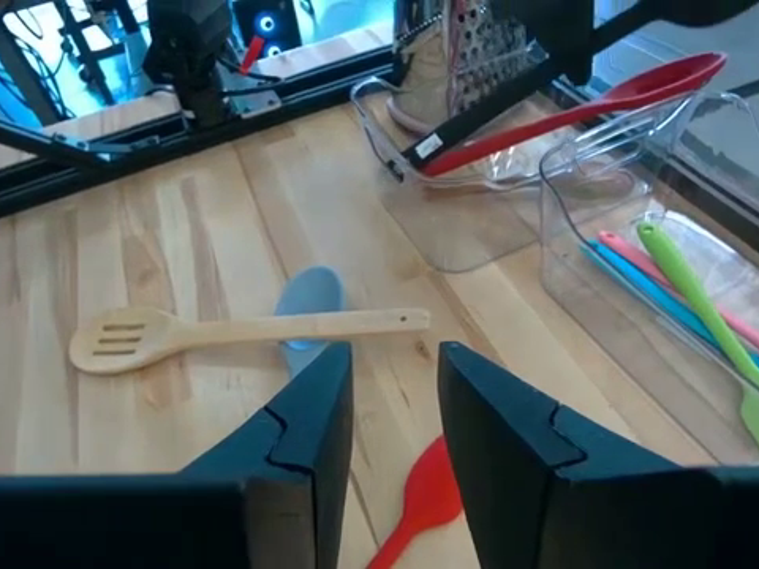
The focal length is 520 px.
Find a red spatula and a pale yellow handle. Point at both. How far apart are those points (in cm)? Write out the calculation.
Red spatula: pixel (430, 511), depth ≈ 30.5 cm
Pale yellow handle: pixel (347, 324), depth ≈ 37.2 cm
Gap across the image ≈ 11.7 cm
Depth gap = 37.2 − 30.5 = 6.7 cm
Total distance = √(gap across the image² + depth gap²) = √(11.7² + 6.7²) = 13.5 cm
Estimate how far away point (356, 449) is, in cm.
34.1
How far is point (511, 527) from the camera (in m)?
0.072
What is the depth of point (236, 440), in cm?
6.5
